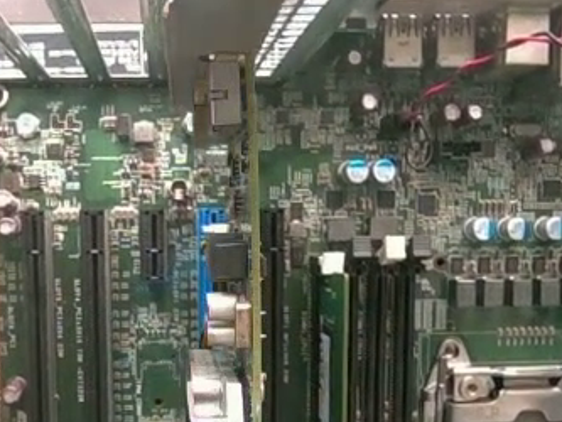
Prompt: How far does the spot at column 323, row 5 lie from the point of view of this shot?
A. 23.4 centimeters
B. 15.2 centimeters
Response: B. 15.2 centimeters

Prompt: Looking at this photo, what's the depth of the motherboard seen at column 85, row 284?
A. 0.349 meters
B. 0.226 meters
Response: B. 0.226 meters

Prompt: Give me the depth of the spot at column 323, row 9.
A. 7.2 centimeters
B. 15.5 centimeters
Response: B. 15.5 centimeters

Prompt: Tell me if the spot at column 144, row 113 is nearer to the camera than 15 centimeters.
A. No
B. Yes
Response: A. No

